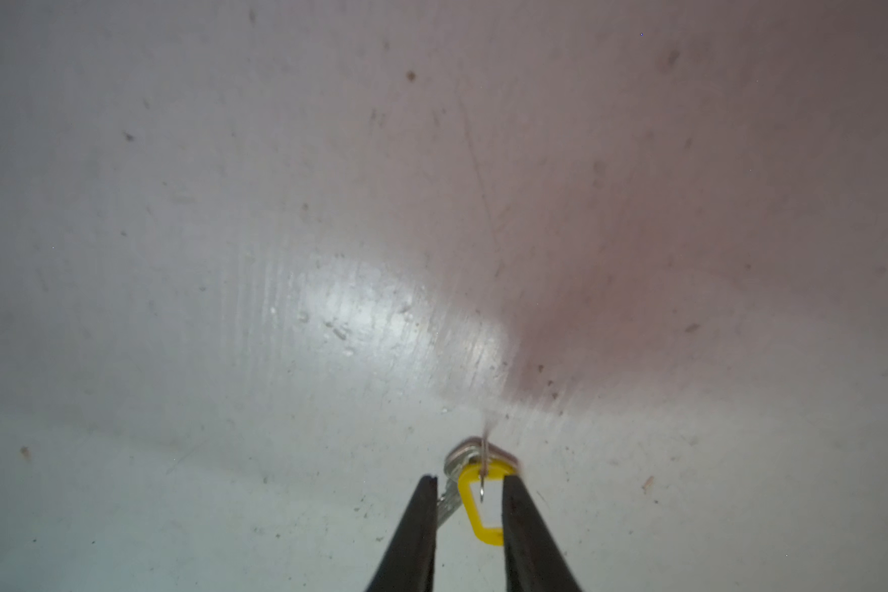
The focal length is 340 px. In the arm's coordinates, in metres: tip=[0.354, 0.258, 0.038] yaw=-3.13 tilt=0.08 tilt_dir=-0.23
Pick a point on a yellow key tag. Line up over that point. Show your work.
Yellow key tag: at (489, 535)
Spot straight below the gripper: (466, 424)
Error right in the picture ≈ 0.010 m
Error up in the picture ≈ -0.055 m
Picture right, in the arm's axes = (cos(yaw), sin(yaw)) = (cos(-3.13), sin(-3.13)) = (-1.000, -0.012)
Picture up, in the arm's axes = (-sin(yaw), cos(yaw)) = (0.012, -1.000)
Move = error right · picture right + error up · picture up = 0.010 · (-1.000, -0.012) + (-0.055) · (0.012, -1.000) = (-0.011, 0.055) m
Target = tip + move = (0.354, 0.258) + (-0.011, 0.055) = (0.343, 0.313) m
Distance to move = √((-0.011)² + 0.055²) = 0.056 m
Lined up to begin with (within 0.02 m)? 0.056 ≥ 0.02, so no
